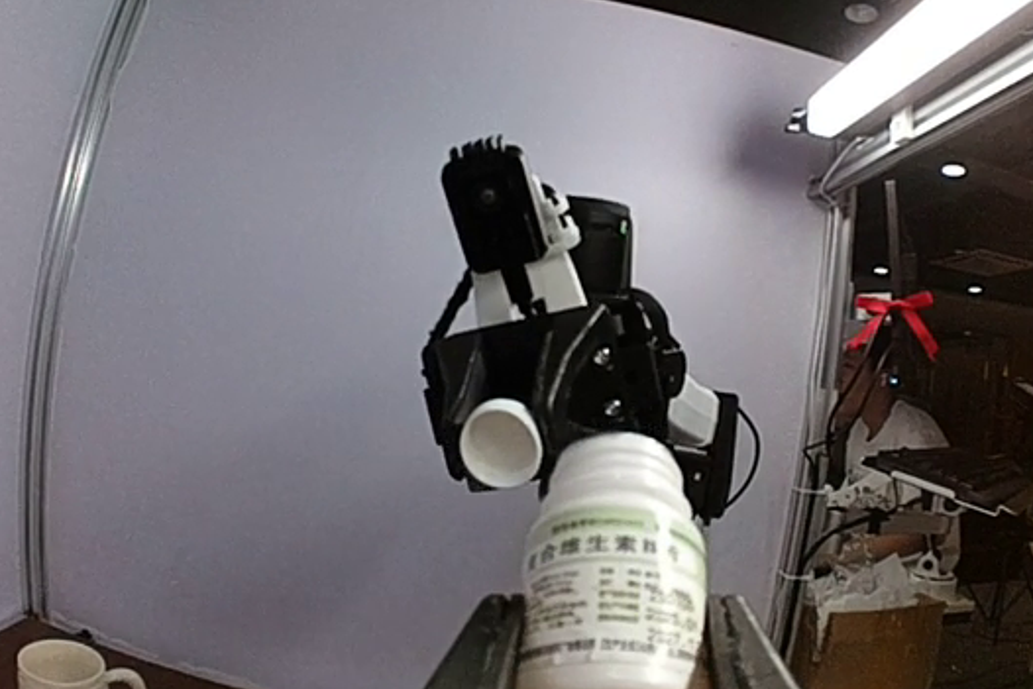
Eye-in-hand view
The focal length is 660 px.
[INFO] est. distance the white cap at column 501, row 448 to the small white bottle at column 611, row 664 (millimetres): 126
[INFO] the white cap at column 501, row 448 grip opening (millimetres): 25
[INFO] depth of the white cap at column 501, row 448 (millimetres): 194
